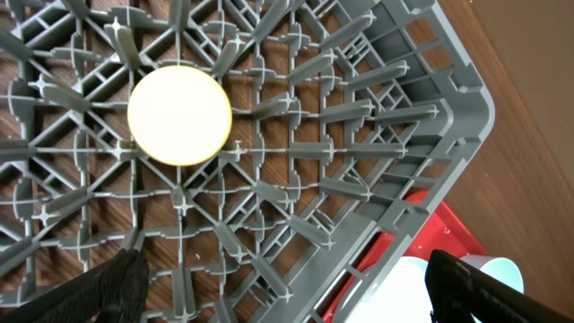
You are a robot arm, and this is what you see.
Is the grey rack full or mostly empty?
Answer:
The part of the grey rack in view is mostly empty, with just one round item in it.
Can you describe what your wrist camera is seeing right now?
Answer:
I'm looking down at a grey plastic rack with rows of angled prongs, standing on a brown wood-look surface. A round, pale yellow item sits among the prongs. Beside the rack, near the lower right, there is something red with white items in or near it, and dark gripper fingers show at the bottom corners.
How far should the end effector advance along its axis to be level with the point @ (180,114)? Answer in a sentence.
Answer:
The approach depth from the fingertips to the point @ (180,114) is about 8.8 cm.
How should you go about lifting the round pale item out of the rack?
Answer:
Grip it gently by its edges, clear of the prongs.
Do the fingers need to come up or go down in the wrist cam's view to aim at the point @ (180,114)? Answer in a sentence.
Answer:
In the wrist camera image, pointing straight at the point @ (180,114) requires the gripper to move up.
